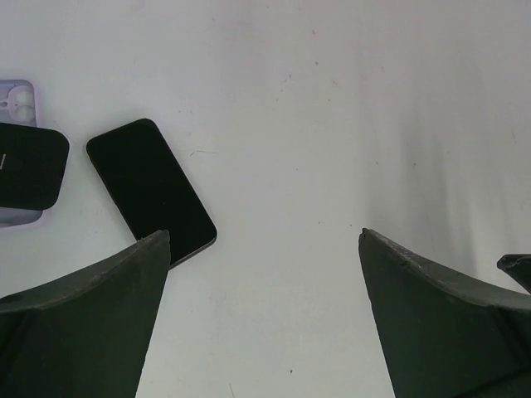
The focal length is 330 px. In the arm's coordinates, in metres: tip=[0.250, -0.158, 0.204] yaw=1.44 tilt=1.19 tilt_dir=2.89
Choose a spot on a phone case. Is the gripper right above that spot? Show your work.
Phone case: at (19, 95)
Spot straight below the gripper: (215, 266)
Offset right in the image ≈ -0.201 m
Offset up in the image ≈ 0.164 m
Image right, in the arm's axes = (cos(yaw), sin(yaw)) = (cos(1.44), sin(1.44)) = (0.130, 0.991)
Image up, in the arm's axes = (-sin(yaw), cos(yaw)) = (-0.991, 0.130)
Move = offset right * image right + offset up * image up = -0.201 * (0.130, 0.991) + 0.164 * (-0.991, 0.130) = (-0.189, -0.178) m
Target = tip + move = (0.250, -0.158) + (-0.189, -0.178) = (0.061, -0.336) m
Distance to move = sqrt((-0.189)^2 + (-0.178)^2) = 0.260 m
Lined up (within 0.02 m)? 0.260 >= 0.02, so no
